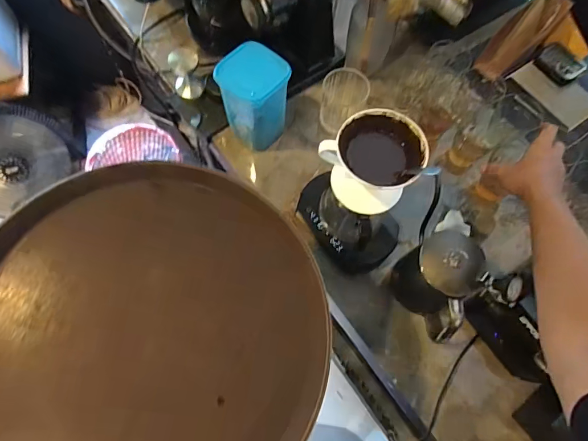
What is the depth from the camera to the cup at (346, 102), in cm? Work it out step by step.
Edges: (335, 68), (335, 134)
Real size parallel to the image plane ≈ 12.2 cm
Apparent size = 134 - 68 = 66 px
Focal length ≈ 380 px
Depth = focal length · real size / apparent size = 380 · 12.2 / 66 = 70.2 cm
